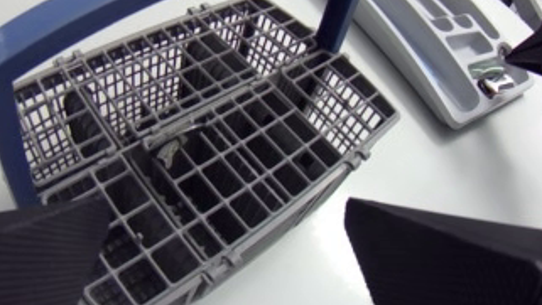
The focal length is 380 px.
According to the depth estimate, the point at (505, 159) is 44.1cm from the camera.
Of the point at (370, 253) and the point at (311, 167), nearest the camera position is the point at (370, 253).
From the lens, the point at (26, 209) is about 7.1cm away.
